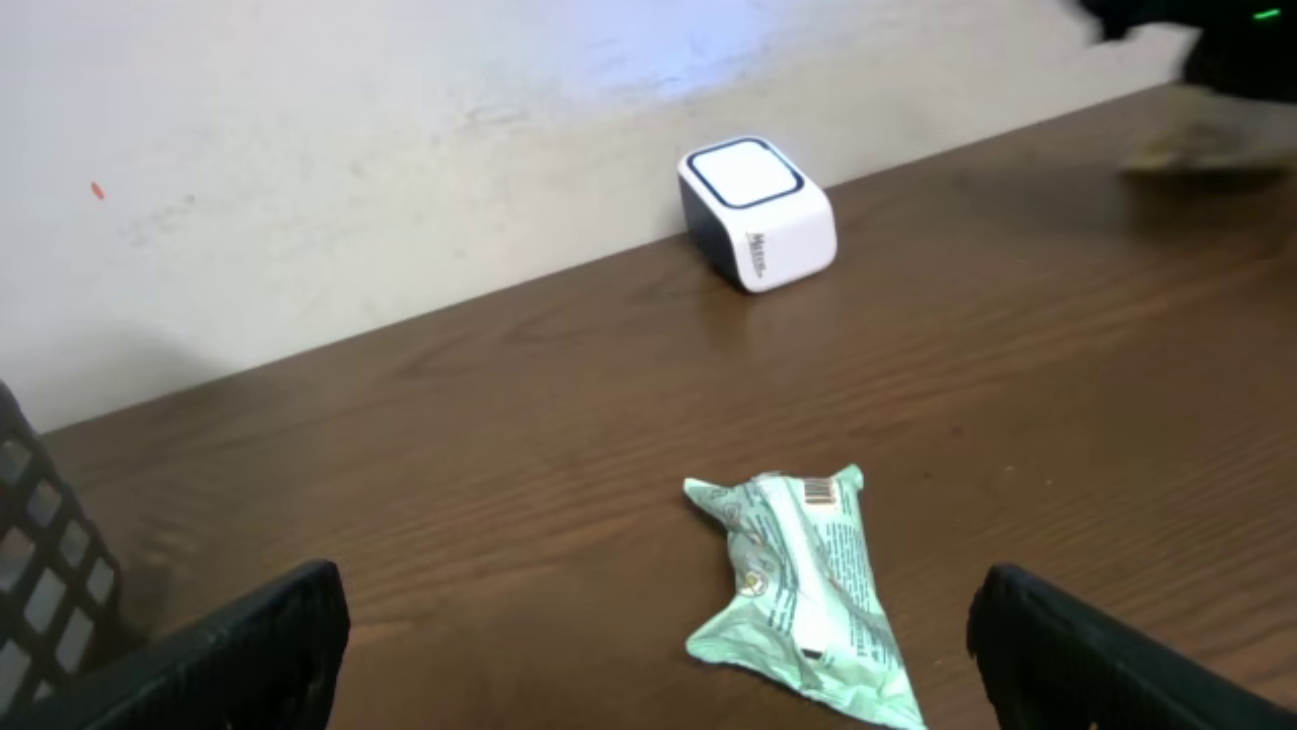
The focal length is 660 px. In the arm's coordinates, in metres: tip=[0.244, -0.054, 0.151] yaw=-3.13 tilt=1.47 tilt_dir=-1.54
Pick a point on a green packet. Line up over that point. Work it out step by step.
Green packet: at (799, 629)
Where the gripper would land: below the picture
Offset right in the picture ≈ 0.031 m
Offset up in the picture ≈ 0.084 m
Picture right, in the arm's axes = (cos(yaw), sin(yaw)) = (cos(-3.13), sin(-3.13)) = (-1.000, -0.012)
Picture up, in the arm's axes = (-sin(yaw), cos(yaw)) = (0.012, -1.000)
Move = offset right × picture right + offset up × picture up = 0.031 × (-1.000, -0.012) + 0.084 × (0.012, -1.000) = (-0.030, -0.084) m
Goal = tip + move = (0.244, -0.054) + (-0.030, -0.084) = (0.214, -0.138) m
Distance to move = √((-0.030)² + (-0.084)²) = 0.089 m
Lined up before moving (within 0.02 m)? 0.089 ≥ 0.02, so no
